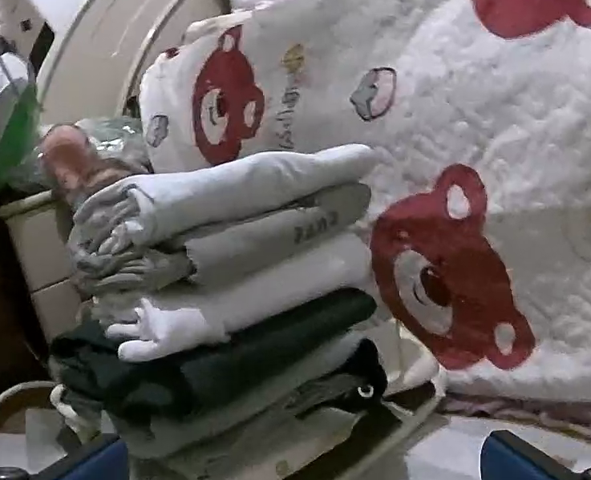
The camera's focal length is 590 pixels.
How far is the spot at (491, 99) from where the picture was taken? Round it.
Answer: 0.58 m
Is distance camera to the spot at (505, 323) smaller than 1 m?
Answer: yes
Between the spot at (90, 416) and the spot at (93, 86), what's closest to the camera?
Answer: the spot at (90, 416)
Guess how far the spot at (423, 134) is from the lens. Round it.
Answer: 0.66 m
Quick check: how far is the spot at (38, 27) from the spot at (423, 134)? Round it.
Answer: 0.54 m
